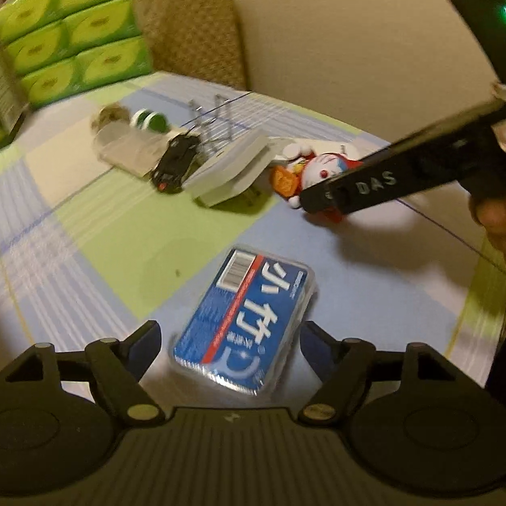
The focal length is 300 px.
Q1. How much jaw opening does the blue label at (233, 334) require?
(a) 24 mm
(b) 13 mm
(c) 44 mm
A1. (c)

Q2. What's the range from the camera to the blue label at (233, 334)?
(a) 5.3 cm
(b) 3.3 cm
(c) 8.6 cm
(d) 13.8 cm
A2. (d)

